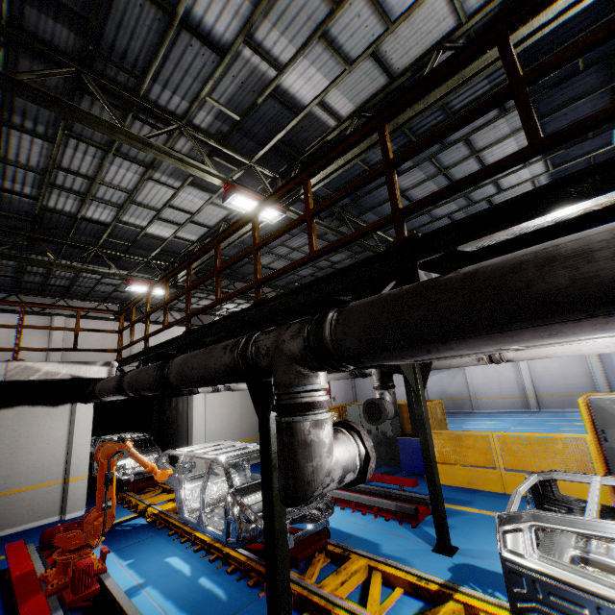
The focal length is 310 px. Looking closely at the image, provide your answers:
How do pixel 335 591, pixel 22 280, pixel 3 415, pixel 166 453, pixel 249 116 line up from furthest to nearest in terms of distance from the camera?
pixel 22 280, pixel 3 415, pixel 166 453, pixel 249 116, pixel 335 591

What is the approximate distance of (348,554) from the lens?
17.6 feet

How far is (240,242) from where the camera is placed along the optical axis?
42.1 feet

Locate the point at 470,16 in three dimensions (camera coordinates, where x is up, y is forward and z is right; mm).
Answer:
(5129, 5426, 2874)

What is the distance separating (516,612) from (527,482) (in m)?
1.66

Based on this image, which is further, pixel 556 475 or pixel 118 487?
pixel 118 487

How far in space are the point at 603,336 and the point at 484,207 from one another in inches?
346

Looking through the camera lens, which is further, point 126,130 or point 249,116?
point 249,116

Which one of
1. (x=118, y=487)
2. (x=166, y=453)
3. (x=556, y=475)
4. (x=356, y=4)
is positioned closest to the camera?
(x=556, y=475)

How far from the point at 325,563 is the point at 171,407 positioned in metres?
10.9

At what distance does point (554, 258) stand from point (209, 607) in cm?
638

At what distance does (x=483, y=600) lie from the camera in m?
4.01

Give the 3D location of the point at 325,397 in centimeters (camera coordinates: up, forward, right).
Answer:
(-76, 262, 15)

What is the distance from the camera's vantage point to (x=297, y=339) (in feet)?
8.24

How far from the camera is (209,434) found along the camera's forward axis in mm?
12805

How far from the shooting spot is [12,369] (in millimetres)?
6492

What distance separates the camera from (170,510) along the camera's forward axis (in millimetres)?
8500

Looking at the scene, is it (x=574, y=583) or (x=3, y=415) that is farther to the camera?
(x=3, y=415)

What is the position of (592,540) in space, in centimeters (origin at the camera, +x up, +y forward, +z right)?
(-269, 355, 329)

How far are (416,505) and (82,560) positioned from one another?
261 inches

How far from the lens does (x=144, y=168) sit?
8289 mm

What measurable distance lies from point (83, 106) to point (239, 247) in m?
7.24

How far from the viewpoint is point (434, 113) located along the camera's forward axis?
7.40 metres
